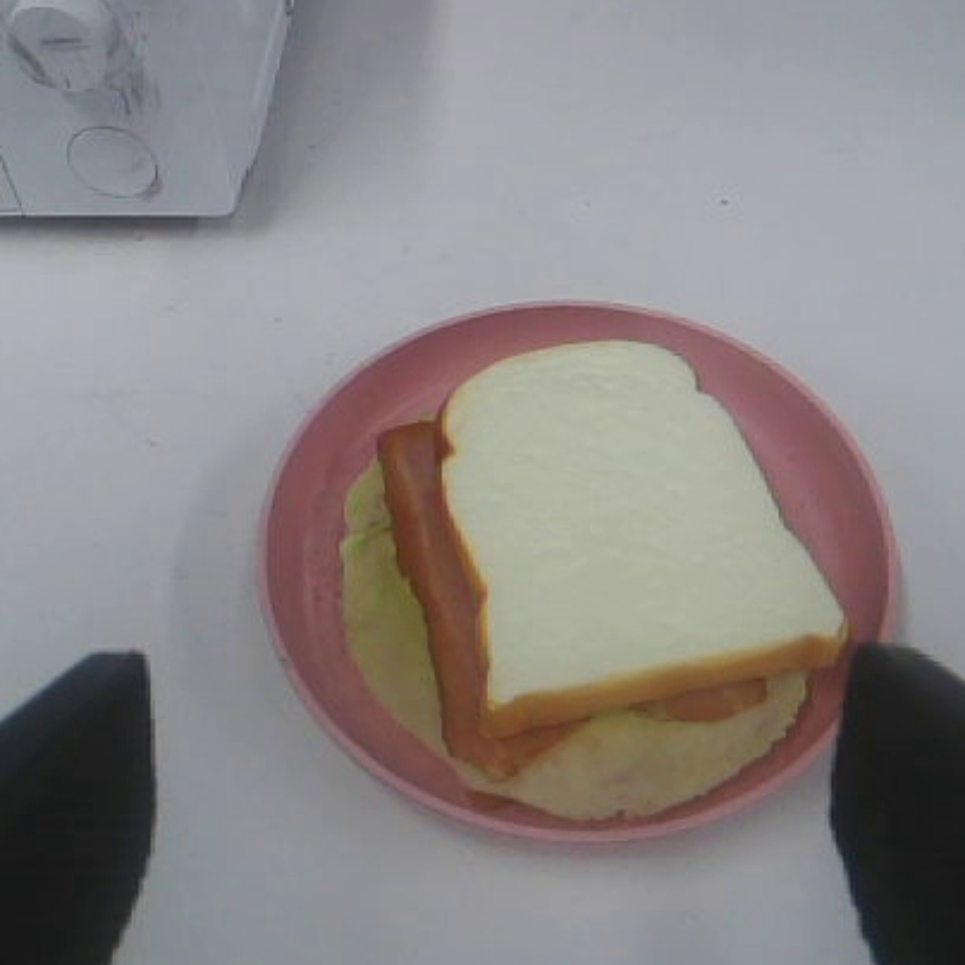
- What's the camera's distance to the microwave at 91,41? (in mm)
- 441 millimeters.
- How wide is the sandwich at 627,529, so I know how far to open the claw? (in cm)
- 13.9 centimeters.
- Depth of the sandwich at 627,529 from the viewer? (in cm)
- 37.1 centimeters.
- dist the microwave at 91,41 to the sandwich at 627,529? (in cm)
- 26.6 centimeters.
